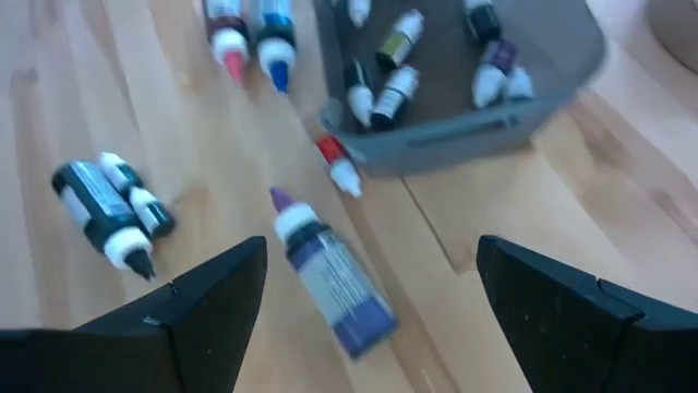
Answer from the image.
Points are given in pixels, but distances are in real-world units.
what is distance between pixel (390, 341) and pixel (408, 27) Around 0.218 m, point to point.
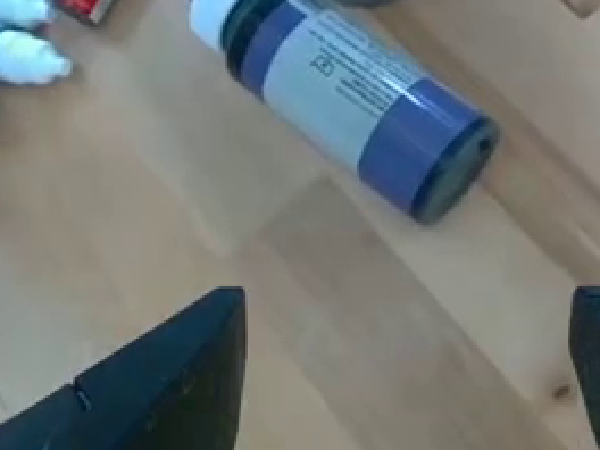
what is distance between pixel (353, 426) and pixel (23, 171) Around 0.144 m, point to point.
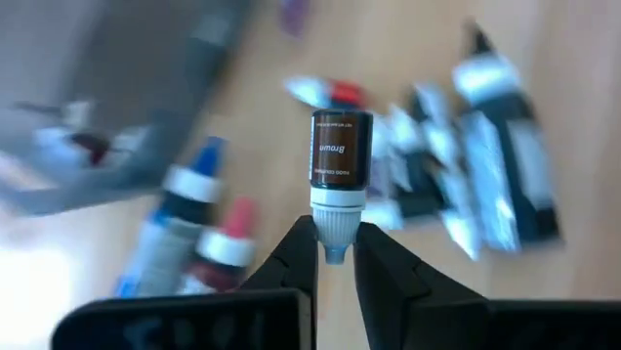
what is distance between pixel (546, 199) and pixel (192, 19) Around 0.243 m, point to point.
